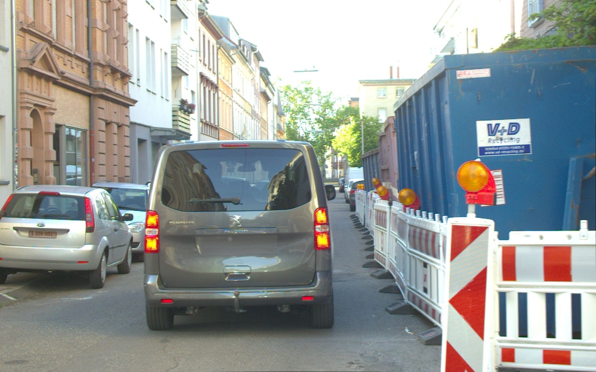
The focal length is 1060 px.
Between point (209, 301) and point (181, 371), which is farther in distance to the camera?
point (209, 301)

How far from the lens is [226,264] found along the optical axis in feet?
31.9

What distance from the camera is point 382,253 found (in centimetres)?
2049

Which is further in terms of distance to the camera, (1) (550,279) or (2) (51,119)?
(2) (51,119)

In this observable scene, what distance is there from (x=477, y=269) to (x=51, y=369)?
359cm

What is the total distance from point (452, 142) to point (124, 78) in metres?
24.8

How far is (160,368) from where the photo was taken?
27.6 ft

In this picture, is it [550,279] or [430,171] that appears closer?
[550,279]

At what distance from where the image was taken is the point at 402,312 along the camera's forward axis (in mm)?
11729

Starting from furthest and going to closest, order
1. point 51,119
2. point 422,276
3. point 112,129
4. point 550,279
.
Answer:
point 112,129 > point 51,119 > point 422,276 > point 550,279

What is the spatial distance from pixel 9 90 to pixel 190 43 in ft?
96.1

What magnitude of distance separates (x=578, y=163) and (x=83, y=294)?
8.15 m

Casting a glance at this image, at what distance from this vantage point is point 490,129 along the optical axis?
882 cm

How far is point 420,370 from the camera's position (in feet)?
27.7

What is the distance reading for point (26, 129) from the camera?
934 inches

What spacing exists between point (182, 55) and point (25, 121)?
24.3 m

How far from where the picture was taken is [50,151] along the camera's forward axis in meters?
25.9

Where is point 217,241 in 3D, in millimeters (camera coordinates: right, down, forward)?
(-720, 540, 9721)

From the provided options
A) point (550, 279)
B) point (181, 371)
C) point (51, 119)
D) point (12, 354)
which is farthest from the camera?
point (51, 119)

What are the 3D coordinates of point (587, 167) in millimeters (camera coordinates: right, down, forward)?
(2364, -122, 8632)

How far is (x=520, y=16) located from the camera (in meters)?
54.8

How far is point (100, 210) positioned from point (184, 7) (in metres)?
34.2

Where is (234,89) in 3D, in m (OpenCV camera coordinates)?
(-4.23, -6.39, 73.28)
